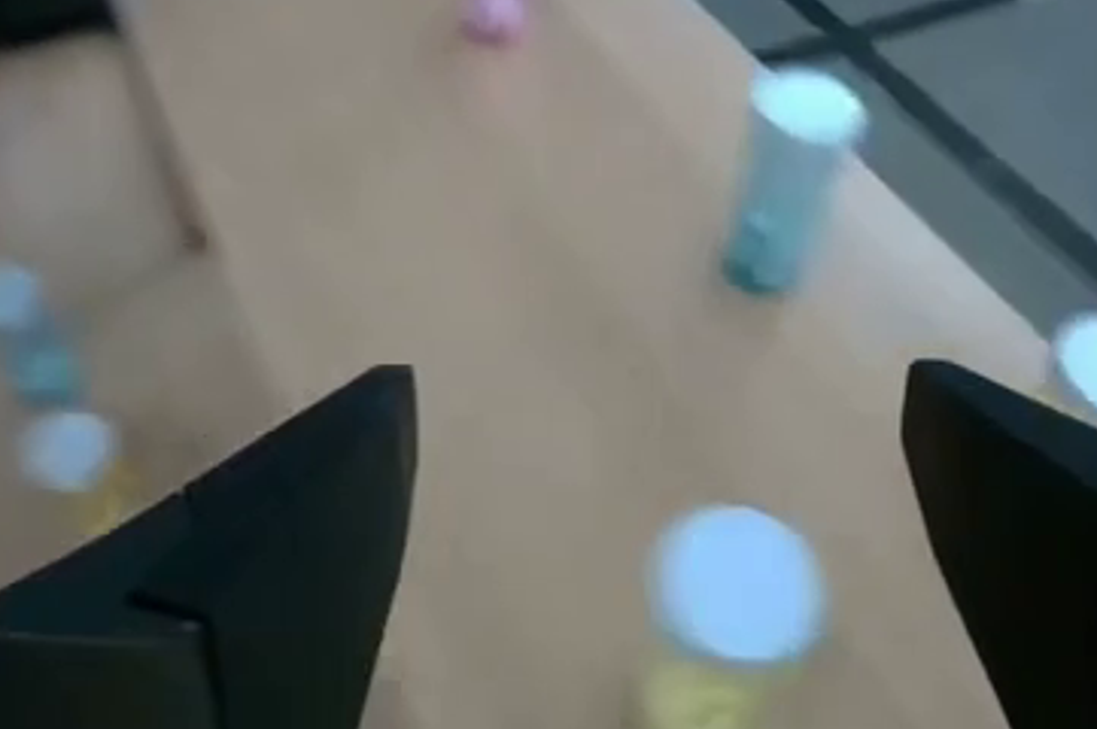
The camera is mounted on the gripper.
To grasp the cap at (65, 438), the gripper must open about 3.2 cm.
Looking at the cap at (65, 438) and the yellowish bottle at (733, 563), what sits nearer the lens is the yellowish bottle.
